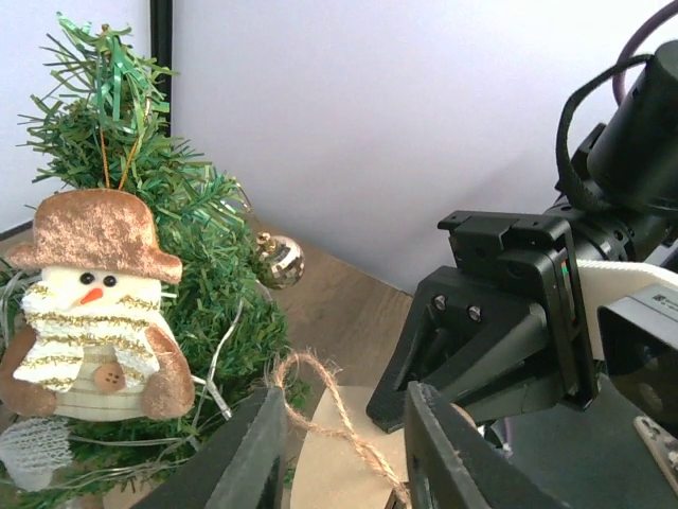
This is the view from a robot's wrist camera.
Prompt: Which is closer to where the photo was taken from, the spot at pixel 477,318 or the spot at pixel 14,126?
[A] the spot at pixel 477,318 [B] the spot at pixel 14,126
Response: A

Prompt: Which has the larger depth value, the spot at pixel 489,74 or the spot at pixel 614,336?
[A] the spot at pixel 489,74 [B] the spot at pixel 614,336
Response: A

Prompt: Compute the depth of the spot at pixel 587,193 in camera coordinates.
[A] 10.7 centimetres [B] 21.9 centimetres [C] 15.3 centimetres [D] 31.4 centimetres
Response: B

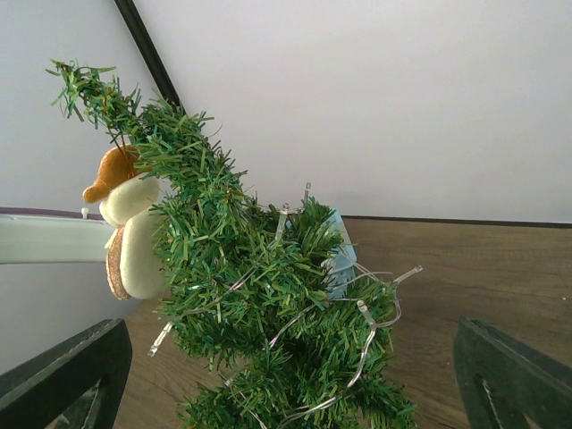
Prompt: Which is closer to where the photo was taken from, the spot at pixel 323,340 or the spot at pixel 59,28?
[A] the spot at pixel 59,28 [B] the spot at pixel 323,340
Response: B

Prompt: Which has the larger depth value, the spot at pixel 289,163 or the spot at pixel 519,45?
[A] the spot at pixel 289,163 [B] the spot at pixel 519,45
Response: A

Prompt: Compute the depth of the spot at pixel 44,204 in camera coordinates.
[A] 130.6 centimetres [B] 72.6 centimetres
Response: B

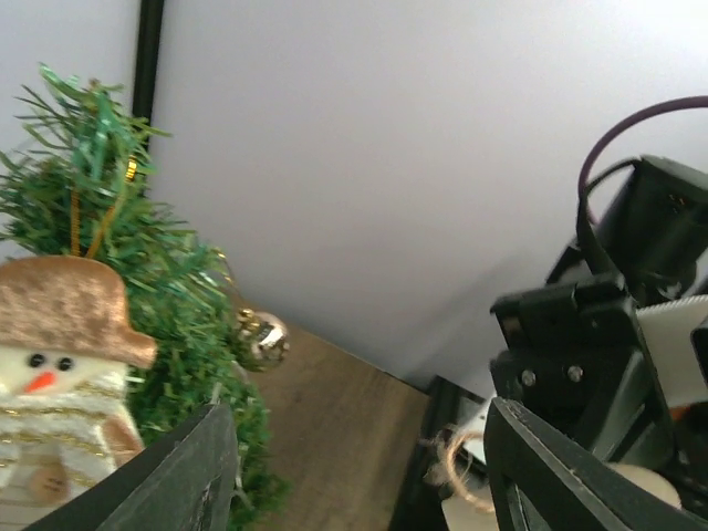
Prompt: Which is closer to where the photo was taken from, the spot at pixel 18,181 or the spot at pixel 430,146?
[A] the spot at pixel 430,146 [B] the spot at pixel 18,181
Response: B

Prompt: Which has the larger depth value, the spot at pixel 80,418 or the spot at pixel 476,343?
[A] the spot at pixel 80,418 [B] the spot at pixel 476,343
Response: B

Prompt: Compute the depth of the spot at pixel 112,416 in camera coordinates.
[A] 15.9 centimetres [B] 9.5 centimetres
Response: A

